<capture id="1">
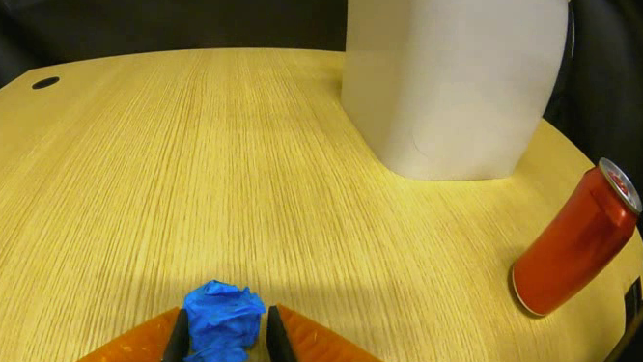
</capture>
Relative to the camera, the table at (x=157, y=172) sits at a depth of 203 mm.
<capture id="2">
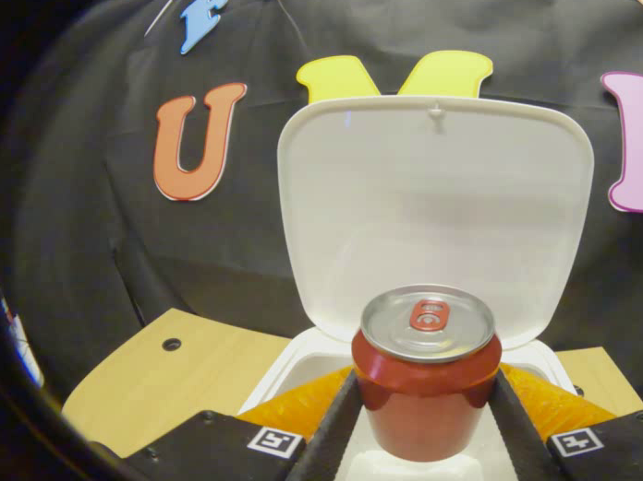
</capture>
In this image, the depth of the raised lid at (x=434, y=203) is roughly 161 mm.
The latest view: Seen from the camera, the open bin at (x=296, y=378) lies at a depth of 196 mm.
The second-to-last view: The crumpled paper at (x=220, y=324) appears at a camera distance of 115 mm.
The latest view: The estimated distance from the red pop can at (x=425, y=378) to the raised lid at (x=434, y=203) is 112 mm.
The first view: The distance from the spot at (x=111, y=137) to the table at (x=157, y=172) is 83 mm.
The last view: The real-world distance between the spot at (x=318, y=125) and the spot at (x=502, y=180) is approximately 114 mm.
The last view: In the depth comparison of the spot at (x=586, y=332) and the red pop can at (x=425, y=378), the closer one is the red pop can at (x=425, y=378).
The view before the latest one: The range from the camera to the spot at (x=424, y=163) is 248 mm.
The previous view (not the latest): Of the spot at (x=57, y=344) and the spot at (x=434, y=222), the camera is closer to the spot at (x=57, y=344).
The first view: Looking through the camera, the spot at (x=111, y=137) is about 230 mm away.
